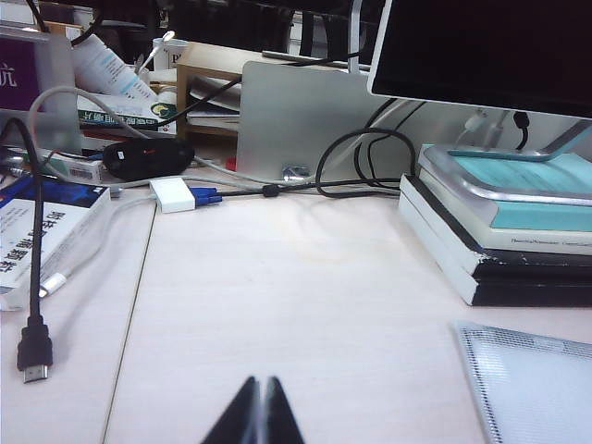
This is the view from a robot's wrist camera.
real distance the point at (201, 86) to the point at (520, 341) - 19.9 inches
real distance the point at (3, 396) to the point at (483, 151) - 21.5 inches
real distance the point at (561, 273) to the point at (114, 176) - 20.7 inches
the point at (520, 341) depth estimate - 15.4 inches
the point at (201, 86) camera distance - 23.6 inches
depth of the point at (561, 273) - 17.5 inches
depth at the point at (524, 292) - 17.1 inches
